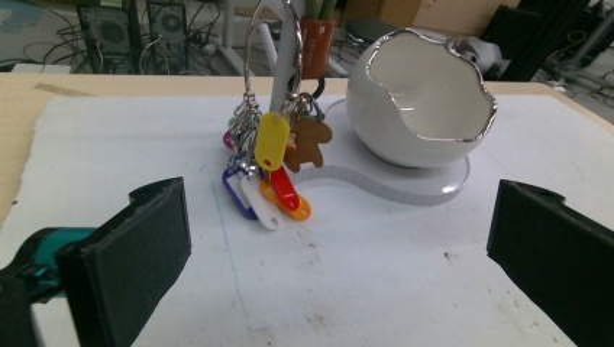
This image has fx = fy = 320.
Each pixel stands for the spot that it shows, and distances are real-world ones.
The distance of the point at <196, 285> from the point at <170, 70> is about one thousand five hundred seventy-seven millimetres.
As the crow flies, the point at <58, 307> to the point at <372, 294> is one hundred ninety-one millimetres.
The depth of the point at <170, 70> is one thousand five hundred thirty-six millimetres.
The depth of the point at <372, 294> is two hundred twenty-one millimetres.
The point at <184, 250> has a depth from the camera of eighty-six millimetres.
